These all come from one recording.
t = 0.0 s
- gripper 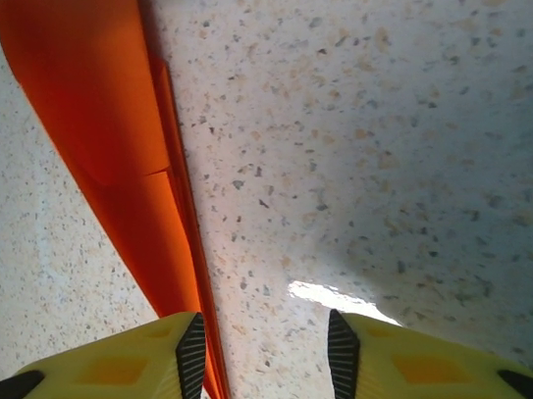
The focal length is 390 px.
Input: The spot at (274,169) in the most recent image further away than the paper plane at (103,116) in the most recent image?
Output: No.
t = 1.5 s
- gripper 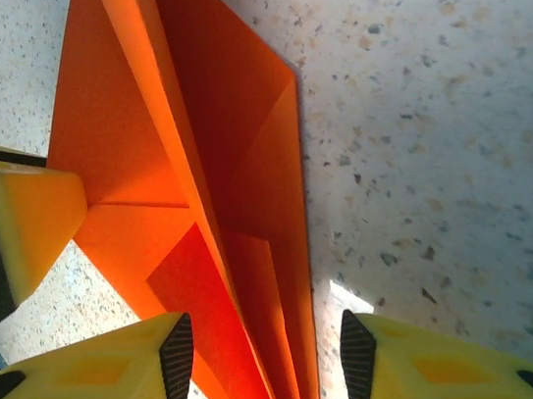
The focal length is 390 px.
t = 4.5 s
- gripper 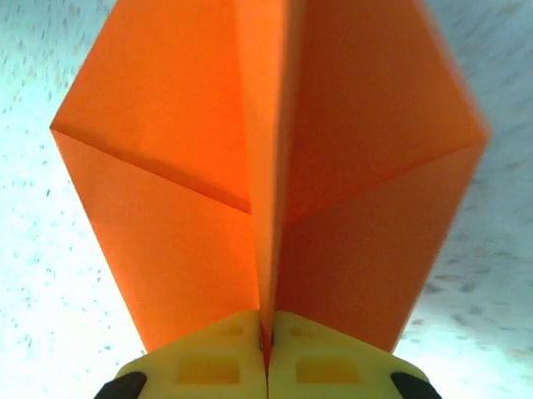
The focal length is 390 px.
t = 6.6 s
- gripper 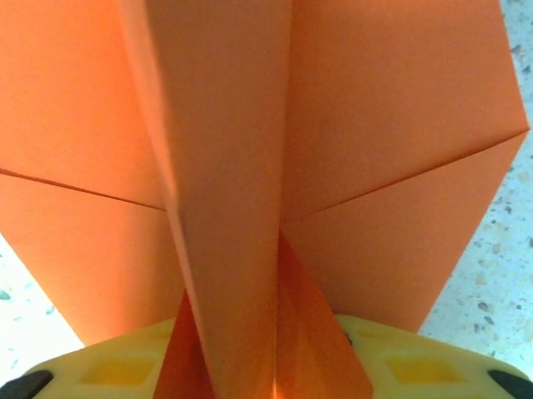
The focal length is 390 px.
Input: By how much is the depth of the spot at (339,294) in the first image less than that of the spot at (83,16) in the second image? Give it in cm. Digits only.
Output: 2.4
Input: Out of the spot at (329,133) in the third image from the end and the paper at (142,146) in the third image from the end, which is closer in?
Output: spot at (329,133) in the third image from the end
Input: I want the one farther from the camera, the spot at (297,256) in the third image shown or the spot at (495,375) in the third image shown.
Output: spot at (495,375) in the third image shown
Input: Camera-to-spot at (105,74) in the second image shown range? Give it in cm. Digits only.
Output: 13.3
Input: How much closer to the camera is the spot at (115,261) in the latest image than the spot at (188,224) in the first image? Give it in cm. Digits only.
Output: 5.1
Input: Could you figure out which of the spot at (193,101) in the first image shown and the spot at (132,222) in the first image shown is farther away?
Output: spot at (132,222) in the first image shown
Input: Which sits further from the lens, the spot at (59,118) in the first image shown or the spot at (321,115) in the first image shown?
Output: spot at (59,118) in the first image shown
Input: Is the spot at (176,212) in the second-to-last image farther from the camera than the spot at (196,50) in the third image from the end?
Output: No.
